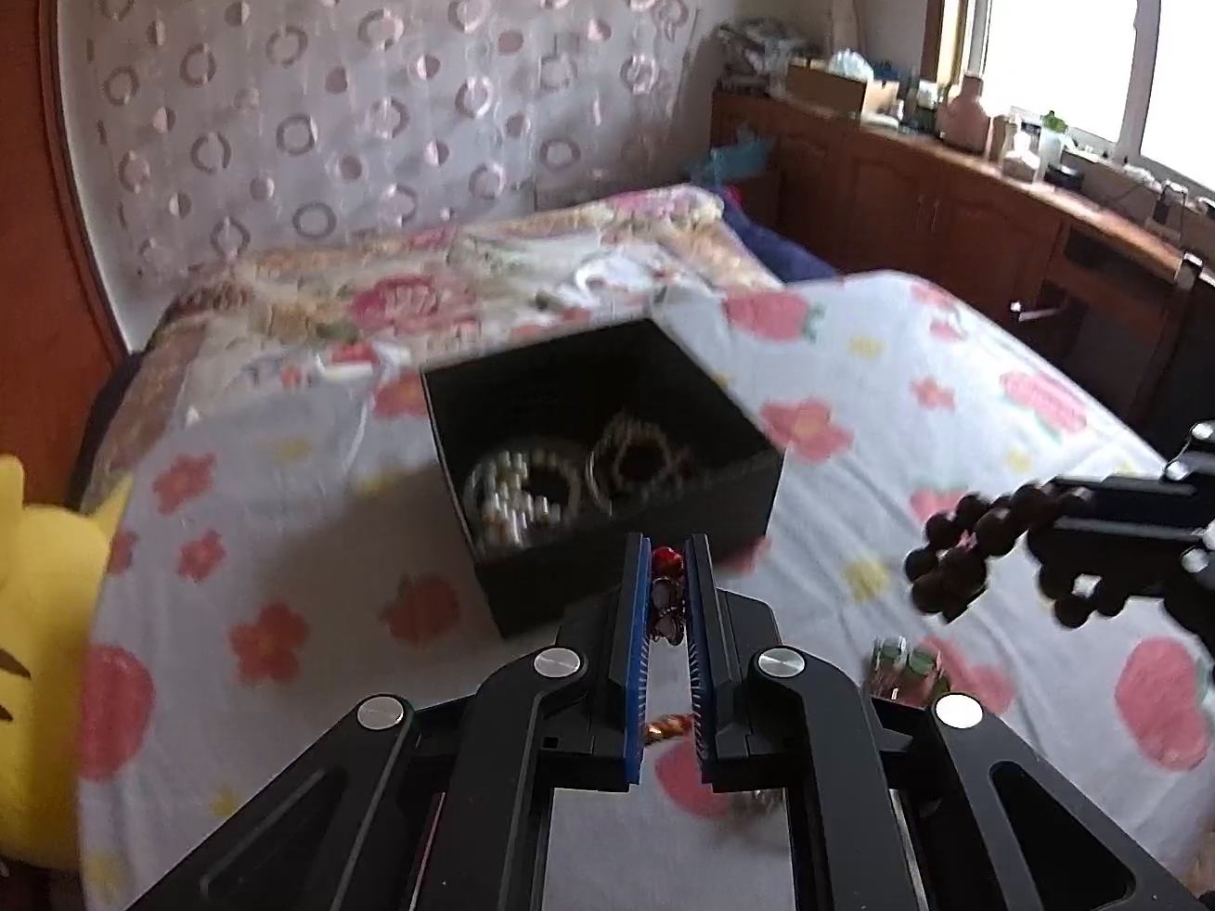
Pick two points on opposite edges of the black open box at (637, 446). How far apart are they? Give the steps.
True size ≈ 14.2 cm
Edges: (454, 509), (743, 411)
Size in the image = sqrt((743 - 454)^2 + (509 - 411)^2) = 305 px
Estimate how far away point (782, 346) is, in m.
0.398
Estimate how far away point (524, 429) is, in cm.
29.8
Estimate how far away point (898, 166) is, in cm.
143.3
